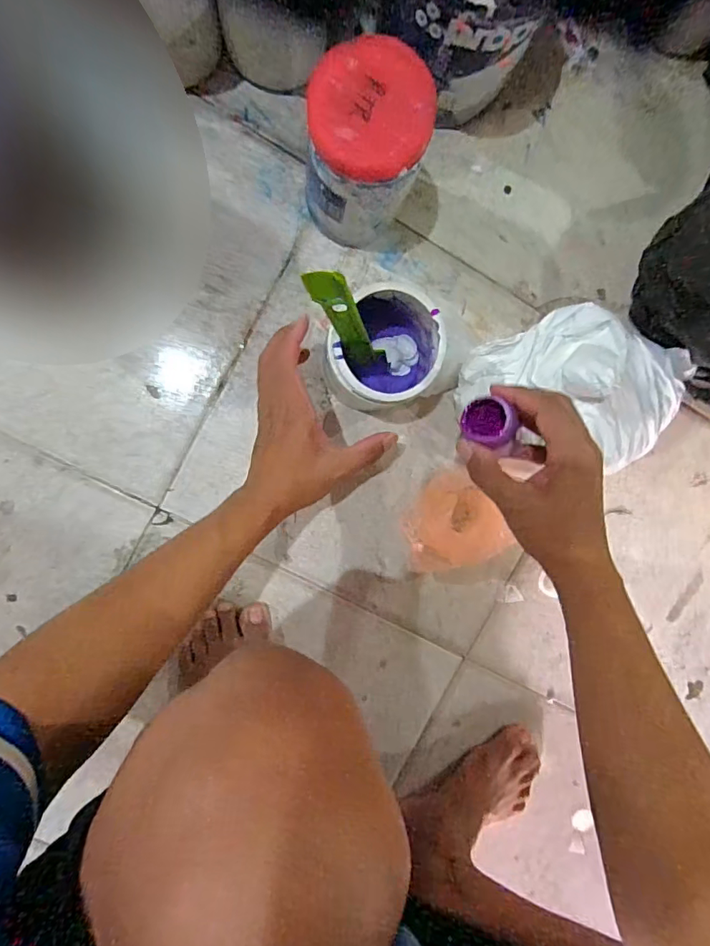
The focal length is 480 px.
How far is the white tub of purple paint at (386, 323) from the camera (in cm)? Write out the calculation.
Edge pixels: (386, 285), (386, 410)
True span: about 12.2 cm
Span in the image = 410 - 285 = 125 px
Depth = focal length * true span / span in the image = 480 * 12.2 / 125 = 46.8 cm
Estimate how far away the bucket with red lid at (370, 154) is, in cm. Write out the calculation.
Edge pixels: (365, 35), (365, 247)
True span: about 19.4 cm
Span in the image = 247 - 35 = 212 px
Depth = focal length * true span / span in the image = 480 * 19.4 / 212 = 43.9 cm
